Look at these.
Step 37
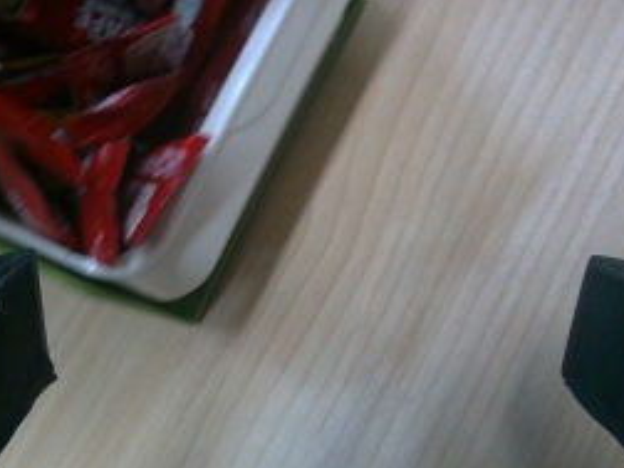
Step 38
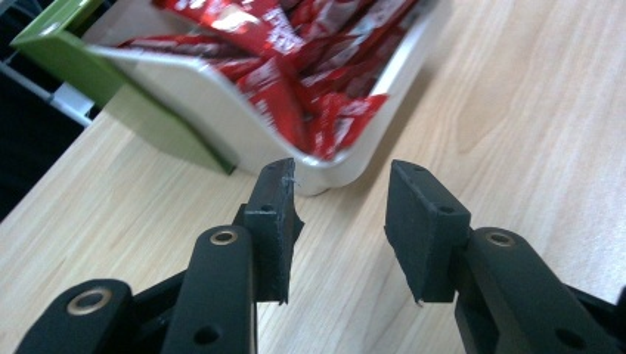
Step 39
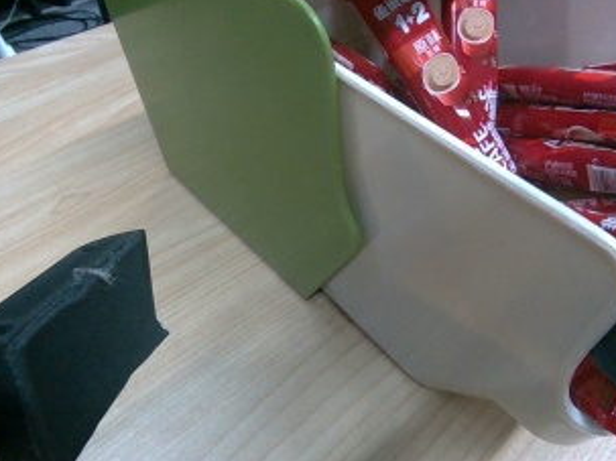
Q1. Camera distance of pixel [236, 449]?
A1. 15.8 cm

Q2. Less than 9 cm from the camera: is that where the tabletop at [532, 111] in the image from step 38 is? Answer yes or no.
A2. no

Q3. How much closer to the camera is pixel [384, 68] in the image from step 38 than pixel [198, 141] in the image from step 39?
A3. 3.0 cm

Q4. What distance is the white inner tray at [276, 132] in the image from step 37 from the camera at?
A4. 13.8 cm

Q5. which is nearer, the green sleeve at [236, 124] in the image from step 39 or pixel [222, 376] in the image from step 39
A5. the green sleeve at [236, 124] in the image from step 39

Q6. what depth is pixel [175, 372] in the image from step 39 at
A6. 17.8 cm

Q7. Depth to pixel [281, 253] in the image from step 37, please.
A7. 17.9 cm

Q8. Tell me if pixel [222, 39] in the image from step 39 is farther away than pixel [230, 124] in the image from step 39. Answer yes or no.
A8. no

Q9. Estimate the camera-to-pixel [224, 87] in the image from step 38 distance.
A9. 10.6 cm

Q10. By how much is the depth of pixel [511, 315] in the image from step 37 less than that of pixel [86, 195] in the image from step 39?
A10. 11.1 cm

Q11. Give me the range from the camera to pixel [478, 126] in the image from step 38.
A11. 17.1 cm

